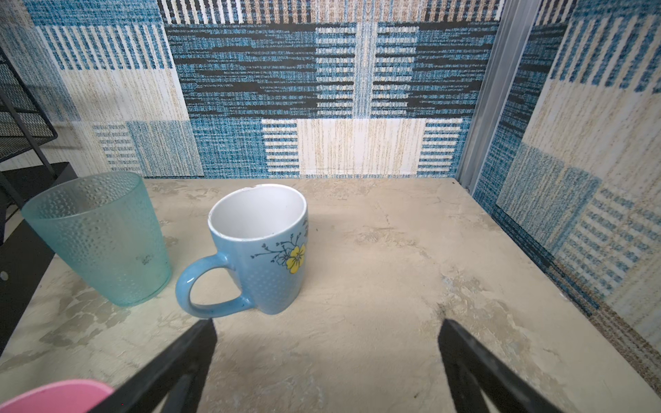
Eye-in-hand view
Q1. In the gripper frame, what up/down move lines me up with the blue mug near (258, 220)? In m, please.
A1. down by 0.037 m

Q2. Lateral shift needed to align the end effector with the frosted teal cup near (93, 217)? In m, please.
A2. left by 0.189 m

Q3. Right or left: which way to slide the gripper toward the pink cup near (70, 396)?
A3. left

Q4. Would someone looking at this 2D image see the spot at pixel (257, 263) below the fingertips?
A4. no

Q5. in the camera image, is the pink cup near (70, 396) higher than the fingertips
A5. no

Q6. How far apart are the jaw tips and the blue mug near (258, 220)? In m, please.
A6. ~0.174 m

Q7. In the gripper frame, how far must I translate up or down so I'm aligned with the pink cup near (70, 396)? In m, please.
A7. down by 0.043 m

